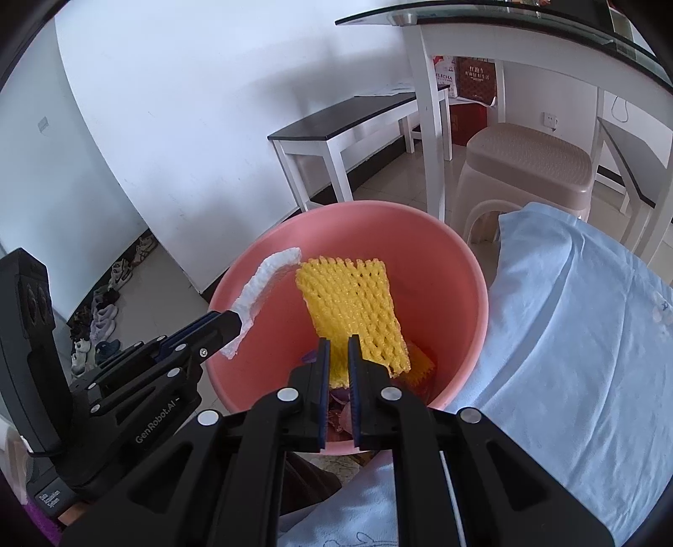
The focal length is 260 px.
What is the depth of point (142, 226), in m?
1.505
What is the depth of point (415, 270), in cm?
26.2
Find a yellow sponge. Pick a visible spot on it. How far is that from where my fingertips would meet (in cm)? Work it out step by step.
Where the fingertips would meet: at (339, 348), depth ~ 12.9 cm
Yellow sponge: at (347, 297), depth ~ 14.9 cm
Ahead = object depth - fingertip depth = 14.9 - 12.9 = 2.0 cm
Right of the fingertips ~ 0.5 cm
Down from the fingertips ~ -2.5 cm
Distance = sqrt(ahead**2 + right**2 + down**2) = sqrt(2.0**2 + 0.5**2 + (-2.5)**2) = 3.2 cm
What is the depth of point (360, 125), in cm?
71.6
